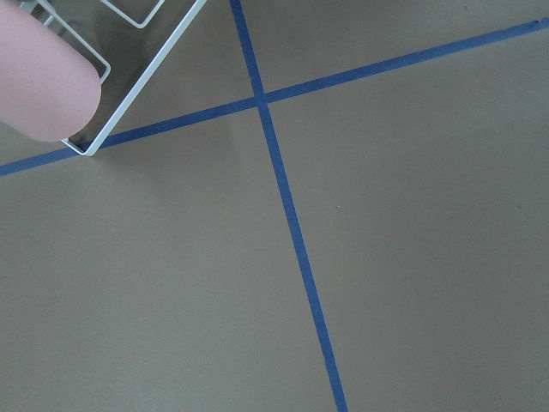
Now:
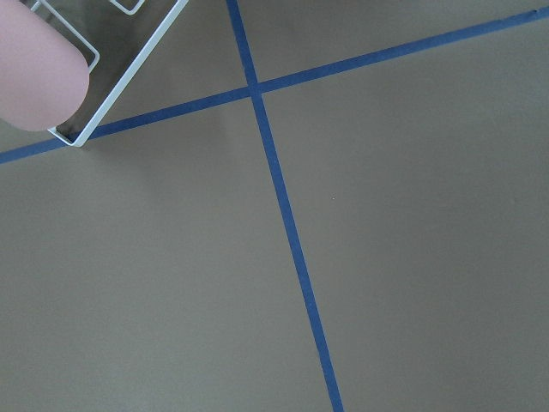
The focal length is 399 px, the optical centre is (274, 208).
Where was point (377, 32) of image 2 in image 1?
[380, 43]
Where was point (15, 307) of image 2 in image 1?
[28, 312]
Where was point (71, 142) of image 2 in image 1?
[83, 152]
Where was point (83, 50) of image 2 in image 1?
[95, 62]
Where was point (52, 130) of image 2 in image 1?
[65, 140]
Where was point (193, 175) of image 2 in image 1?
[201, 183]
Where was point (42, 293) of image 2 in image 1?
[53, 299]
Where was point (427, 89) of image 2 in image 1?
[431, 99]
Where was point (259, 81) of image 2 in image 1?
[265, 91]
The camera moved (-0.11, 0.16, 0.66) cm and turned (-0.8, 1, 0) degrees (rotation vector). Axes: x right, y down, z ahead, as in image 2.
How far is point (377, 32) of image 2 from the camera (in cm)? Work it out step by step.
In image 1: (380, 43)
Lens distortion: small
Without the rotation = (380, 43) rotated by (0.8, -1, 0) degrees = (373, 37)
Shift in y = 37 - 32 = 5 px, too small to triangulate
Depth ~ 36.1 cm
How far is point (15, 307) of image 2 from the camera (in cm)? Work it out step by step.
In image 1: (28, 312)
Lens distortion: small
Without the rotation = (28, 312) rotated by (0.8, -1, 0) degrees = (19, 307)
Shift in x = 19 - 15 = 4 px, too small to triangulate
Depth ~ 37.3 cm
